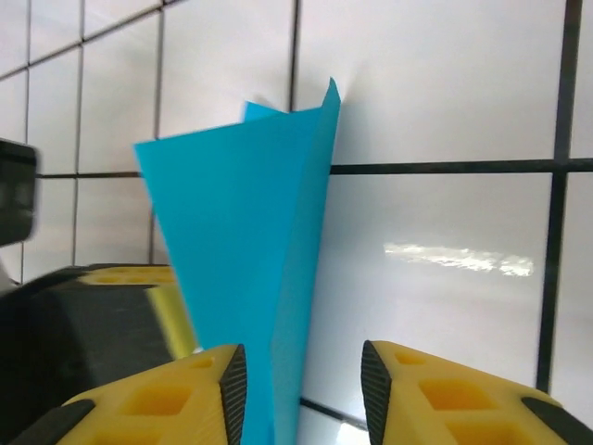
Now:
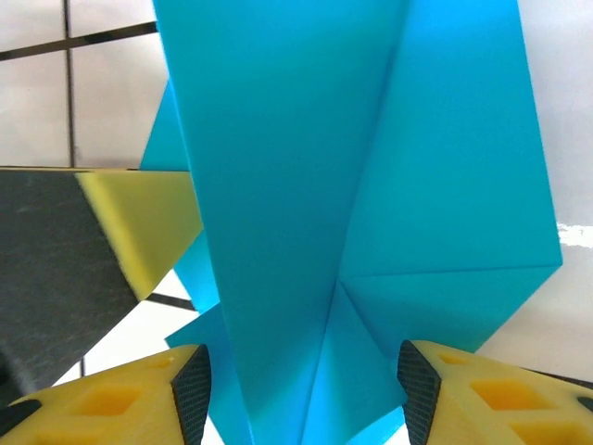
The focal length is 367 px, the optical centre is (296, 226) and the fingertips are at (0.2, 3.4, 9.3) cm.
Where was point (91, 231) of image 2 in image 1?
[153, 323]
